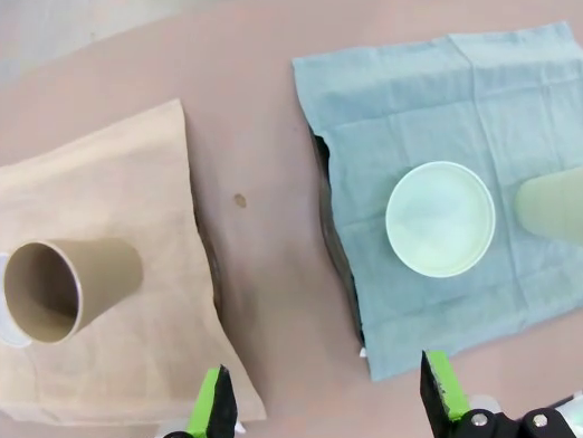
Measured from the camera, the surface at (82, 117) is four hundred five millimetres away.
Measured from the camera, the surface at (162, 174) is four hundred eight millimetres away.
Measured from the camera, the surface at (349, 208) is four hundred seven millimetres away.
